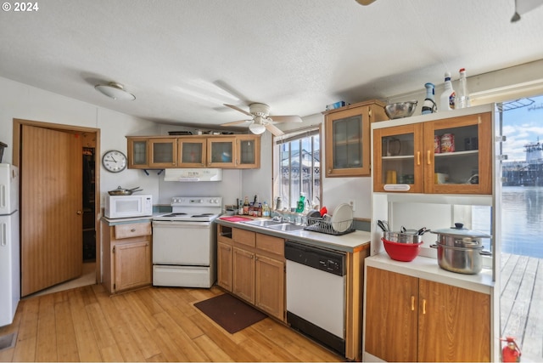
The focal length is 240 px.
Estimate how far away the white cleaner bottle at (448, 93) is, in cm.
170.1
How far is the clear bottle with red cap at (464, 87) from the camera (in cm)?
166.0
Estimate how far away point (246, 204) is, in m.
3.561
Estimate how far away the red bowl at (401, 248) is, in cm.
178.0
